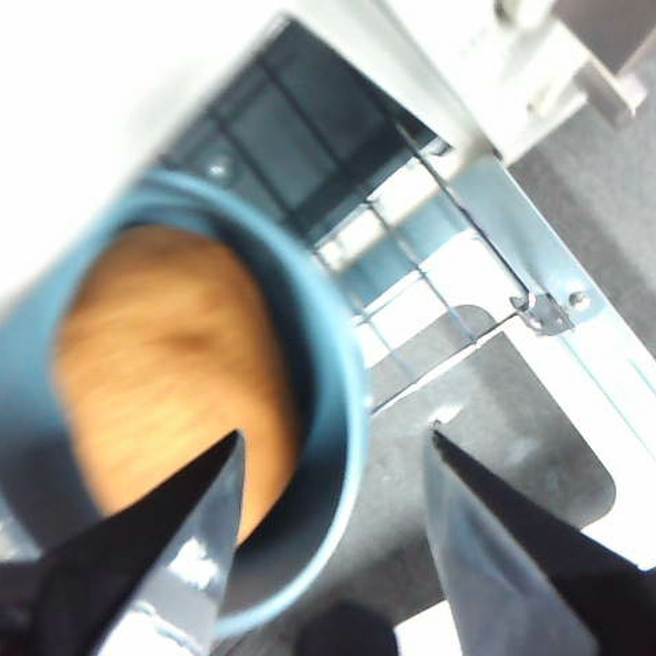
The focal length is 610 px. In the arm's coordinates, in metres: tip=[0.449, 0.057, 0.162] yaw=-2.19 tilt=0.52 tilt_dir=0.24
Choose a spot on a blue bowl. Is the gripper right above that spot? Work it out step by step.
Blue bowl: at (8, 431)
Where the gripper would land: (363, 432)
Offset right in the image ≈ -0.101 m
Offset up in the image ≈ -0.007 m
Image right, in the arm's axes = (cos(yaw), sin(yaw)) = (cos(-2.19), sin(-2.19)) = (-0.580, -0.814)
Image up, in the arm's axes = (-sin(yaw), cos(yaw)) = (0.814, -0.580)
Move = offset right × image right + offset up × image up = -0.101 × (-0.580, -0.814) + (-0.007) × (0.814, -0.580) = (0.053, 0.086) m
Goal = tip + move = (0.449, 0.057) + (0.053, 0.086) = (0.502, 0.143) m
Length of the move = √(0.053² + 0.086²) = 0.101 m
Lined up (within 0.02 m)? 0.101 ≥ 0.02, so no
